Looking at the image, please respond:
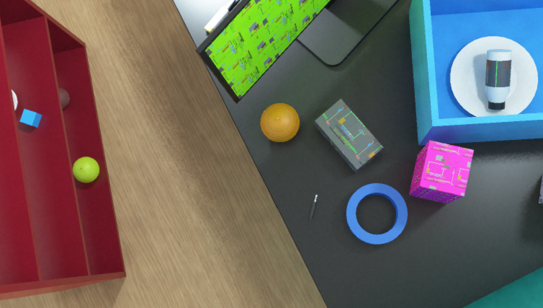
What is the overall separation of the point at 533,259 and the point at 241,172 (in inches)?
44.16

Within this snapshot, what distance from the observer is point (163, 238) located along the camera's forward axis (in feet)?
7.474

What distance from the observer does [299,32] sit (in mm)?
1330

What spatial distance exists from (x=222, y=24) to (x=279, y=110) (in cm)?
36.9

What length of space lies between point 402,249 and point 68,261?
1.000 metres

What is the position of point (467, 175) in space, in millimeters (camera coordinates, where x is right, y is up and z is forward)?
(312, -34, 1159)

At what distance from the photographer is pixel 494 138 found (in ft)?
4.332

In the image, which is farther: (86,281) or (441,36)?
(86,281)

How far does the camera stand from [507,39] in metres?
1.359

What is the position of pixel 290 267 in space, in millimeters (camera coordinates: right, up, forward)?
(58, -346, 2228)

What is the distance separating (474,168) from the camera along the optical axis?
135.6cm

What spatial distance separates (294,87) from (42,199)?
91.6 centimetres

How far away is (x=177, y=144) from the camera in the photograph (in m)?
2.312

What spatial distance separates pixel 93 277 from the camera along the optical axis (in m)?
1.981

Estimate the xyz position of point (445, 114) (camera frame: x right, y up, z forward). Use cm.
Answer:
(32.8, 7.5, 137.1)

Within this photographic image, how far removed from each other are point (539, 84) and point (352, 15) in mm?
375

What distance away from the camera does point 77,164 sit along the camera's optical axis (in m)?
2.246

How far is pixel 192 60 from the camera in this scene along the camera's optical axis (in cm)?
234.2

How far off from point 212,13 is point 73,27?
109.9 centimetres
